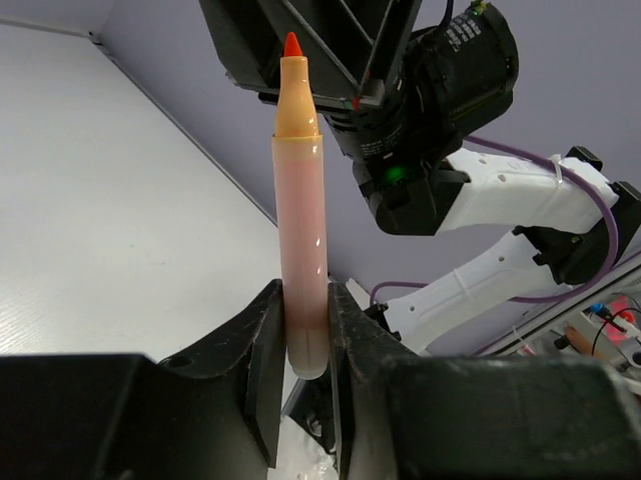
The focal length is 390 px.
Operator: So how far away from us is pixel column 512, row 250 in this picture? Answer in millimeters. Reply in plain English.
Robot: That's 445 millimeters.
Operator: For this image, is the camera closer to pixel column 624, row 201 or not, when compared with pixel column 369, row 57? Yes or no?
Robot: No
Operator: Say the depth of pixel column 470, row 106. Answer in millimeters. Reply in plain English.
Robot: Depth: 251 millimeters.
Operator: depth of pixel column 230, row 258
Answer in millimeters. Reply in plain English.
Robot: 611 millimeters from the camera.
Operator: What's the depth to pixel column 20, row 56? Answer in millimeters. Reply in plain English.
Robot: That's 578 millimeters.
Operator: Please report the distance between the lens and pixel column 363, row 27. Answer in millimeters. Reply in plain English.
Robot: The depth is 163 millimeters.
